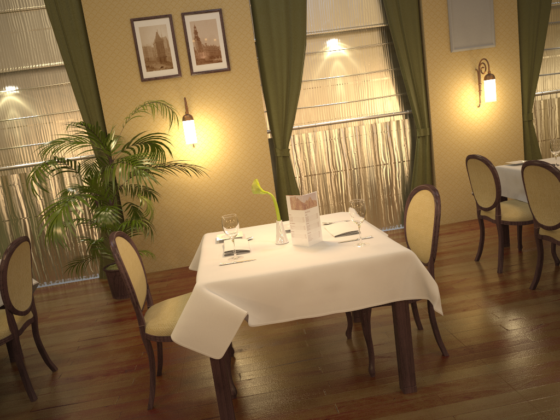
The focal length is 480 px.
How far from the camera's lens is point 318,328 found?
3326 mm

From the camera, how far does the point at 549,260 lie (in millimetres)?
4005

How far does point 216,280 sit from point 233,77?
337cm

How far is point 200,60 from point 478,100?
10.2ft

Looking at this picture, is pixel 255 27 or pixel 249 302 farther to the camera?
pixel 255 27

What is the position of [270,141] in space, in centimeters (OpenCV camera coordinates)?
(-11, -77, 542)

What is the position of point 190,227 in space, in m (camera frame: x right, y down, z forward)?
(-0.97, 0.19, 5.29)

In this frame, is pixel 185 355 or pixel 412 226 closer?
pixel 412 226

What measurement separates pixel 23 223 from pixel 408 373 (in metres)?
4.48

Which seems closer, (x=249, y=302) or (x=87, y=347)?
(x=249, y=302)

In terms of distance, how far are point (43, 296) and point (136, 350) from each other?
85.0 inches

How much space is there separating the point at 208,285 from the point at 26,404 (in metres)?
1.56

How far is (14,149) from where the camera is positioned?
5.16m

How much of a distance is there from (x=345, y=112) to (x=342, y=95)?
0.19 m

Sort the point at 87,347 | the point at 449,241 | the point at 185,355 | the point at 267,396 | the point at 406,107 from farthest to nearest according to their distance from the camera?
the point at 406,107 → the point at 449,241 → the point at 87,347 → the point at 185,355 → the point at 267,396

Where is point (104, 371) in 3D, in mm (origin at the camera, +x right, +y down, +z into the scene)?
(-1129, 1041, 3123)

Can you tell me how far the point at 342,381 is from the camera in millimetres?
2627

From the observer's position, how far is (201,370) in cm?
296

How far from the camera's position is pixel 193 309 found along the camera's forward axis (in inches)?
84.9

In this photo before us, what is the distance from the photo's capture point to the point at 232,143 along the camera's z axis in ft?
17.0

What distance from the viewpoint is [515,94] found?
548cm

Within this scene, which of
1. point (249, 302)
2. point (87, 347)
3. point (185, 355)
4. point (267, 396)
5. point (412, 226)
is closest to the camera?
point (249, 302)

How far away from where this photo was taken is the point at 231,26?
500 centimetres
